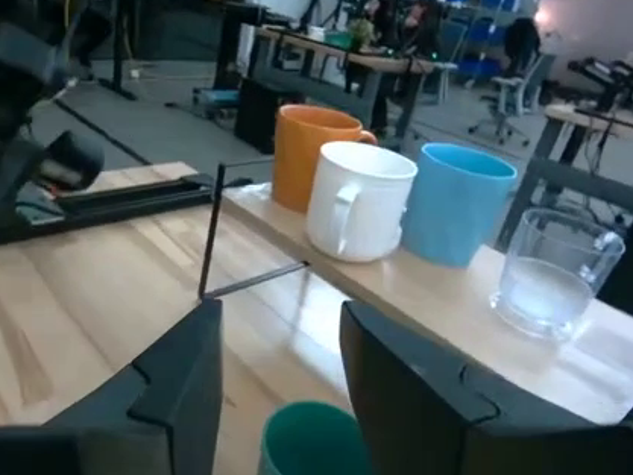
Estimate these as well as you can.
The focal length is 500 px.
Between the light blue mug located at 465,179 and the white mug located at 366,175, which would max() with key set to pixel x return, the light blue mug located at 465,179 or the white mug located at 366,175? -> the light blue mug
Cropping away the half of the image with the light blue mug located at 465,179, which half would be kept, left or right? -> left
In the unaltered camera image, is the white mug located at 366,175 to the right or left of the gripper? -> right
